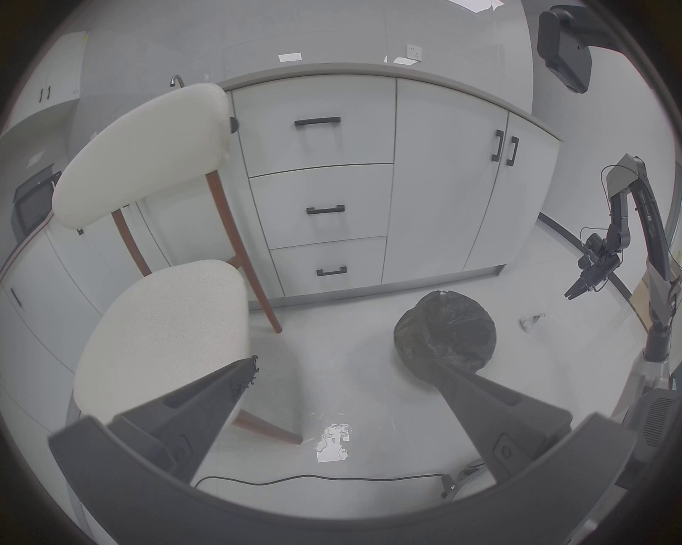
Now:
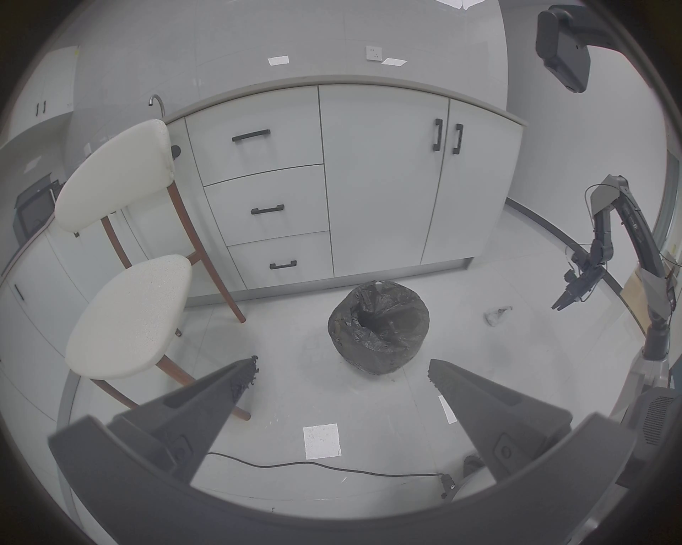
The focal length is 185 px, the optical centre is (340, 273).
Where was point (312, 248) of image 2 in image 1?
[365, 253]
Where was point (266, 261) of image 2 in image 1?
[313, 267]
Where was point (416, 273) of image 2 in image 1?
[454, 279]
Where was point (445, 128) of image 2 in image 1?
[503, 139]
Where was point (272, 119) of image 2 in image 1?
[342, 107]
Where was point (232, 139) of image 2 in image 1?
[294, 124]
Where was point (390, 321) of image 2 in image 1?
[454, 333]
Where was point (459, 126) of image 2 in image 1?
[515, 139]
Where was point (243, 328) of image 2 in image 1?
[280, 339]
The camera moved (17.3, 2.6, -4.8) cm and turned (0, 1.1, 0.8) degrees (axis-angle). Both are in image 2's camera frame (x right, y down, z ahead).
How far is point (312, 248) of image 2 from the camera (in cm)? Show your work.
In image 1: (365, 253)
Lens distortion: small
Corrected for the turn = (365, 253) rotated by (0, -1.1, -0.8) degrees = (361, 253)
Parallax in x = 361 - 312 = 49 px
Pixels from centre = 361 - 340 = 21 px
Depth = (focal length * move right - pixels from centre * move ahead) / parallax = (185 * 17.3 - 21 * (-4.8)) / 49 = (3200.5 - (-100.8)) / 49 = 3301.3 / 49 = 67.4 cm
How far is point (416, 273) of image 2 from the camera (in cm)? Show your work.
In image 1: (454, 279)
Lens distortion: too large to triangulate
Depth by eye ~ 91.7 cm
